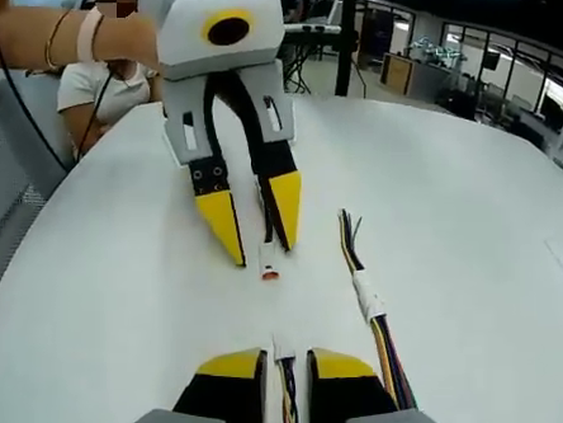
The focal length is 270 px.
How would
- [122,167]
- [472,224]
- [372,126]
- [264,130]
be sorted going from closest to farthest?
1. [264,130]
2. [472,224]
3. [122,167]
4. [372,126]

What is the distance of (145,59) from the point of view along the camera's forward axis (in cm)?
17.5

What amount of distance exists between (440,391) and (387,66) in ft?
18.14

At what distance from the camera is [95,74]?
0.54 meters

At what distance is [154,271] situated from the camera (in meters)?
0.16

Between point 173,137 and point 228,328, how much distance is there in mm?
121

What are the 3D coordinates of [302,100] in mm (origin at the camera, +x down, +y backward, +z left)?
(-216, -491, -41)

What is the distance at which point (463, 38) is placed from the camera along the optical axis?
3781 millimetres

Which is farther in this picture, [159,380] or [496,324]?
[496,324]

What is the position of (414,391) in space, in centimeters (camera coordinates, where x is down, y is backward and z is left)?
(9.3, -10.4, -7.1)

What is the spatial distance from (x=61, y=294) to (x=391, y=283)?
23.1cm

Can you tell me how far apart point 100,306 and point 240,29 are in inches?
7.22

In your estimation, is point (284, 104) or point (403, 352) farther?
point (284, 104)

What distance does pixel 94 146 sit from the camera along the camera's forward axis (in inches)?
12.67

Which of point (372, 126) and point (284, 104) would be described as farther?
point (372, 126)

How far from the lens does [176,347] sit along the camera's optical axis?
4.79 inches

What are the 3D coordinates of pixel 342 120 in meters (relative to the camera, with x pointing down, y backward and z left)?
(-0.151, -0.413, -0.100)

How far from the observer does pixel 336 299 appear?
0.501ft

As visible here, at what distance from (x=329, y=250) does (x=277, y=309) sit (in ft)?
0.20

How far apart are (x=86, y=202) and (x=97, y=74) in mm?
586

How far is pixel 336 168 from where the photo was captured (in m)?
0.28

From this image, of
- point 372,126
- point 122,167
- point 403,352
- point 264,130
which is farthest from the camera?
point 372,126

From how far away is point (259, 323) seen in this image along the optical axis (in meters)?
0.14
